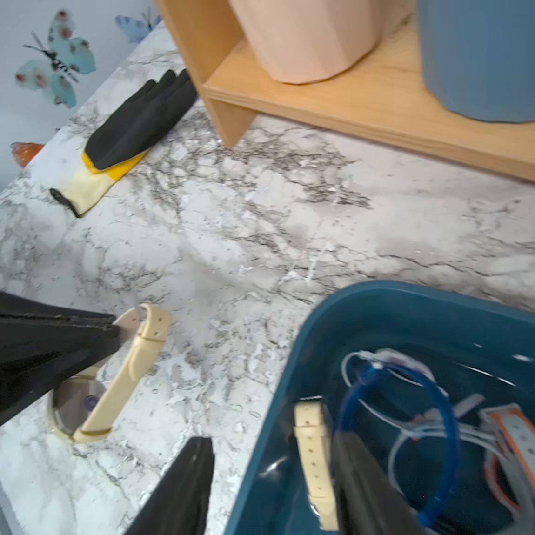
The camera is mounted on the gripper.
Q1. If the image gets a direction arrow showing which way the gripper must move to reach the beige watch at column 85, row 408, does it point left or right?
A1. left

Q2. Which vertical line of a 3x3 composition grid lies closer to the beige watch: right or left?
A2. left

